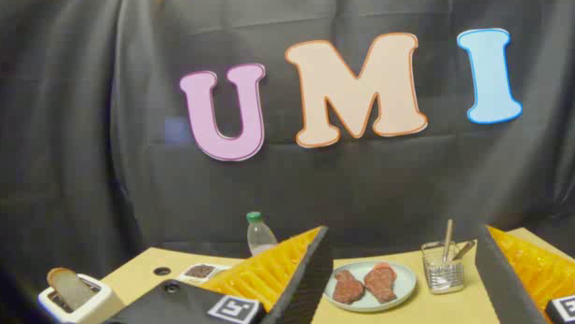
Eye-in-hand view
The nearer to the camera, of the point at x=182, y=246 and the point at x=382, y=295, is the point at x=382, y=295.
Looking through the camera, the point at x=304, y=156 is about 86.6 cm away.
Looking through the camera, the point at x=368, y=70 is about 77.1 cm away.
